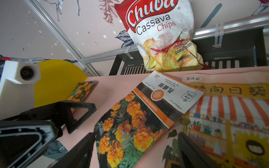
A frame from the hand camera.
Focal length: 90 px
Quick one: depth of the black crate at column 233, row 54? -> around 22.0 cm
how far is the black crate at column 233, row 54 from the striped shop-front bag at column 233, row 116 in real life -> around 19.7 cm
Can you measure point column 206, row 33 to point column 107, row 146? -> around 29.8 cm
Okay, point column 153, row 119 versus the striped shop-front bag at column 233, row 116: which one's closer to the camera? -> the striped shop-front bag at column 233, row 116
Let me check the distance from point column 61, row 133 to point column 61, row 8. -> around 54.0 cm
